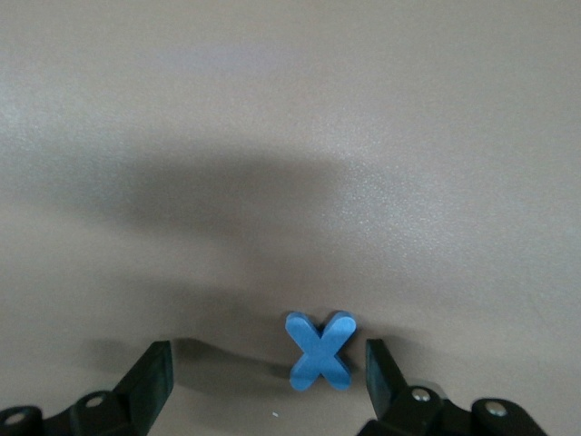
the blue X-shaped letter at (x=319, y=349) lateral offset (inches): right by 0.8
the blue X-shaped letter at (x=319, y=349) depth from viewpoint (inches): 5.6
